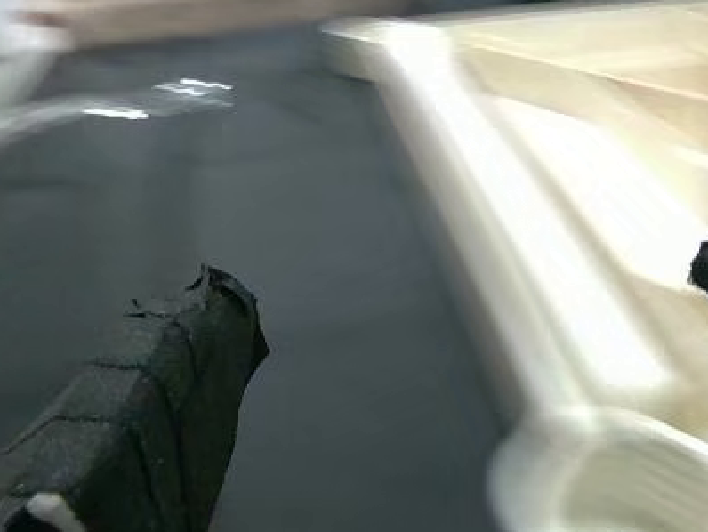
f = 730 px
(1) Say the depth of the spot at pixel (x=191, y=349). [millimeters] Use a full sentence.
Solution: Seen from the camera, the spot at pixel (x=191, y=349) lies at a depth of 84 millimeters.
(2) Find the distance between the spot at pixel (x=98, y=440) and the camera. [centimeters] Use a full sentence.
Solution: The distance between the lens and the spot at pixel (x=98, y=440) is 6.8 centimeters.
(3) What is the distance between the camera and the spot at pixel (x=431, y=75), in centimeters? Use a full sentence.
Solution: The spot at pixel (x=431, y=75) lies at roughly 42.1 centimeters from the camera.
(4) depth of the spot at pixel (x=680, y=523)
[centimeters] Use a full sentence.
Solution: Measured from the camera, the spot at pixel (x=680, y=523) is 17.3 centimeters away.
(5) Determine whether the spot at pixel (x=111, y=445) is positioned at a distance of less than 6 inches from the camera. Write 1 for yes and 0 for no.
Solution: 1
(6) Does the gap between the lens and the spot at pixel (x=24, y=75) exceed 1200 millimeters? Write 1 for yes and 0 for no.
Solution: 0
